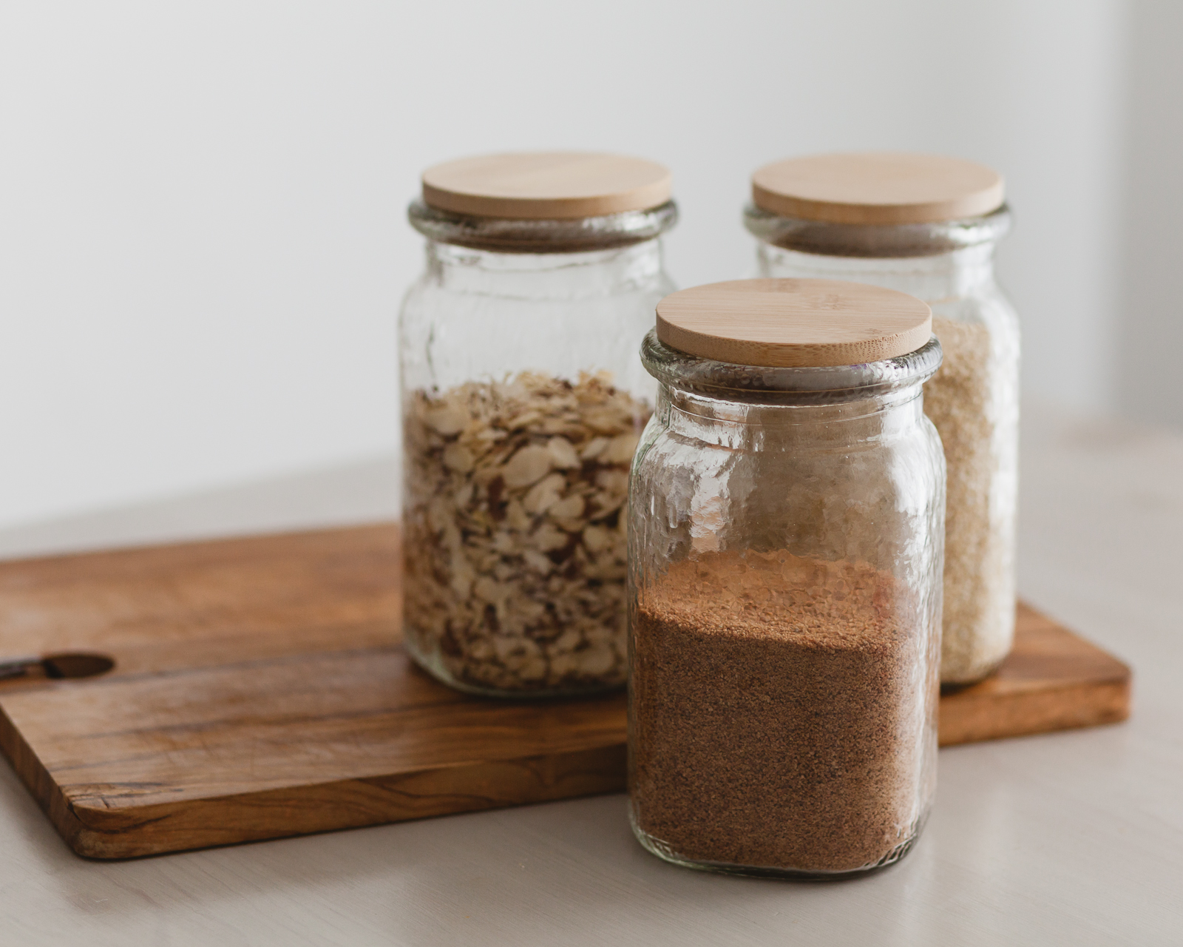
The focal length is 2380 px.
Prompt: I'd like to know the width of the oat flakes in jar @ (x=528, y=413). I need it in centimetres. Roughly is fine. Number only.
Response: 8

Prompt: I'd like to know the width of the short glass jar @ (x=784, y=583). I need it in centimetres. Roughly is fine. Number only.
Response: 9

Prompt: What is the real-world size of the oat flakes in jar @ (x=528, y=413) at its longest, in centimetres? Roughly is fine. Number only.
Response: 19

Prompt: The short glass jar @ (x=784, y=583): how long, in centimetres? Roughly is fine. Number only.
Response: 18

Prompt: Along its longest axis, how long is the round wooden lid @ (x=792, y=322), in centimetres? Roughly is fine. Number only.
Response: 8

